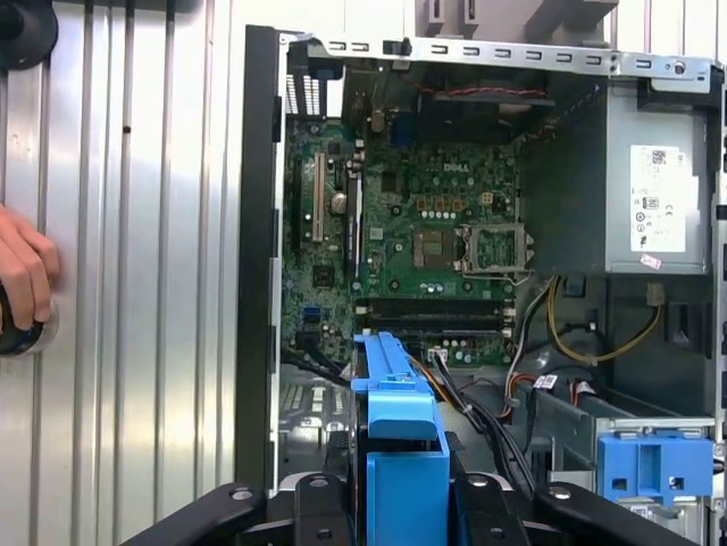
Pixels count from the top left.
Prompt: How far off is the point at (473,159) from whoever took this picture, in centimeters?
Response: 46.3 centimeters.

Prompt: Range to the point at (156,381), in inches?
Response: 17.8 inches.

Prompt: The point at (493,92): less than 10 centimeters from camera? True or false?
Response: False.

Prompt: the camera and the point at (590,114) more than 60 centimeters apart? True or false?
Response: False.

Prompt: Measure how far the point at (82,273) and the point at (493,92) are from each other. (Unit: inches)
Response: 16.4 inches.

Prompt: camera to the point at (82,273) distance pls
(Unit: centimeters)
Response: 45.0 centimeters.

